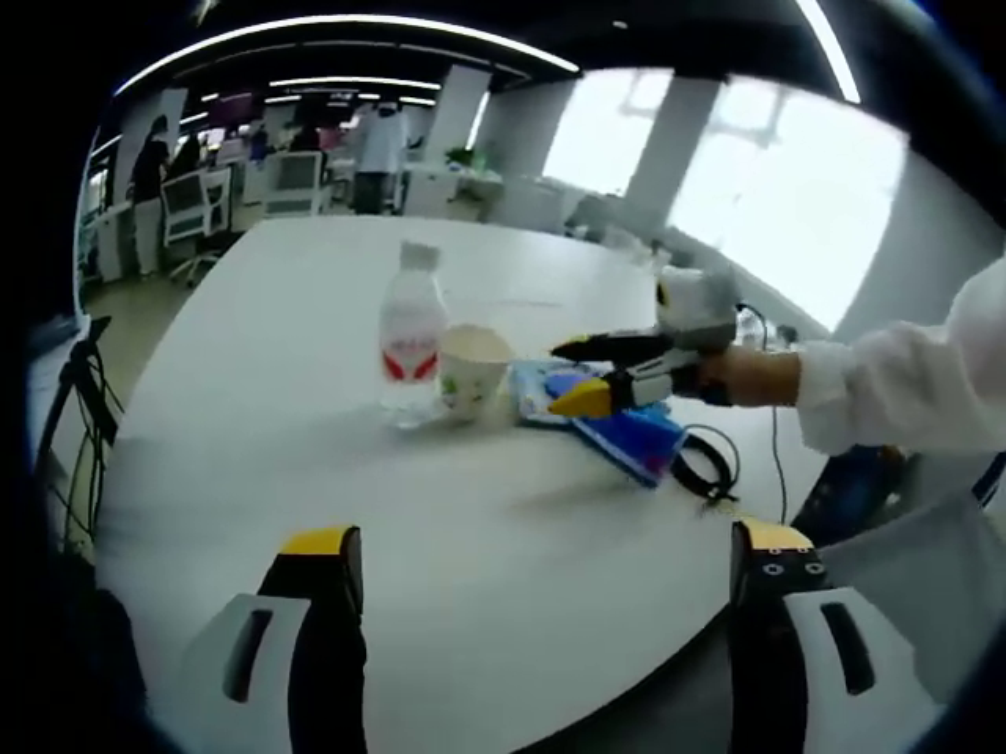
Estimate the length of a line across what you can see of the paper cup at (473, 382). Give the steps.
Real span ≈ 9.5 cm
Endpoints: (472, 420), (477, 326)
Span in the image = √((477 - 472)² + (420 - 326)²) = 94 px
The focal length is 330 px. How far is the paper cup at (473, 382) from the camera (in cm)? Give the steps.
Depth = focal length × real span / span in the image = 330 × 9.5 / 94 = 33.4 cm
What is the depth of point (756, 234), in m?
1.945
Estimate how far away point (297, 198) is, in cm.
165.5
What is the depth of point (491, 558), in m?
0.232
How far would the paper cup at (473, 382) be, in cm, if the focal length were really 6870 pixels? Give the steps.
Depth = focal length × real span / span in the image = 6870 × 9.5 / 94 = 694.3 cm
